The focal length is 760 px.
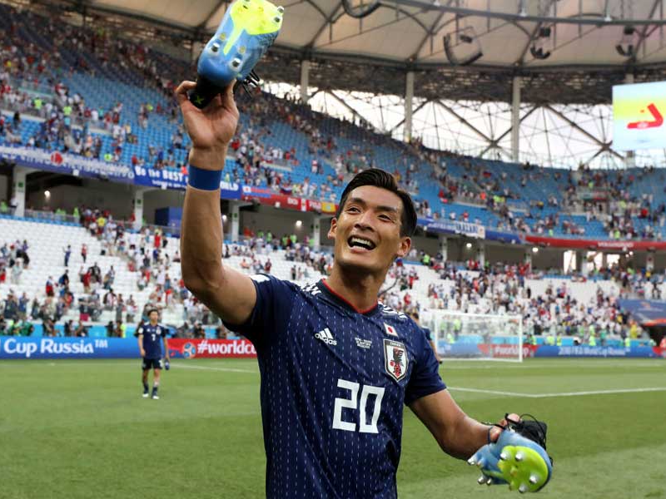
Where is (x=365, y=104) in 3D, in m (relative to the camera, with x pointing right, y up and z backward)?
(2.99, 13.55, -70.90)

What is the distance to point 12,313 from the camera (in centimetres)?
2735

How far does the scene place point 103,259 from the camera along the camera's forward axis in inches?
1368

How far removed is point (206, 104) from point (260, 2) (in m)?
0.36

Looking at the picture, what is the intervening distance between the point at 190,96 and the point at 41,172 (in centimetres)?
4149

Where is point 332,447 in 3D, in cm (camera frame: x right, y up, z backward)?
(0, -73, -281)

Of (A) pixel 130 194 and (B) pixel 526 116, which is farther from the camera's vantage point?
(B) pixel 526 116

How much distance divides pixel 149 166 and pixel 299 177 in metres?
12.8

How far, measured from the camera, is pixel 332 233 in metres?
3.21

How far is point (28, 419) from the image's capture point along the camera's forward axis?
37.6ft

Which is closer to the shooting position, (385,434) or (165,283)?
(385,434)

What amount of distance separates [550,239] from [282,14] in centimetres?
6322

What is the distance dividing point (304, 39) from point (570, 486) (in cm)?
5398

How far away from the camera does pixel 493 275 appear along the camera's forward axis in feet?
179

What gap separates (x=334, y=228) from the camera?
3219 mm

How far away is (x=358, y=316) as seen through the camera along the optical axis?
3050 mm

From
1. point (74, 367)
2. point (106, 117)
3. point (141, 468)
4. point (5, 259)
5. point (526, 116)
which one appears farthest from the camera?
point (526, 116)

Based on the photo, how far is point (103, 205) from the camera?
44.3 m

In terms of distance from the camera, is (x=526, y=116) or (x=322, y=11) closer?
(x=322, y=11)

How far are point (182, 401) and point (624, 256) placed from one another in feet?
200

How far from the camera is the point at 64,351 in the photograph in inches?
1049

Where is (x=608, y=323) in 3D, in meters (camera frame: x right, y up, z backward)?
(18.58, -5.02, -50.92)

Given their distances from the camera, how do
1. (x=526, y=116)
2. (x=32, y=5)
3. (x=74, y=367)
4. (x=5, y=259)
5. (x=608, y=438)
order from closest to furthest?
(x=608, y=438) → (x=74, y=367) → (x=5, y=259) → (x=32, y=5) → (x=526, y=116)
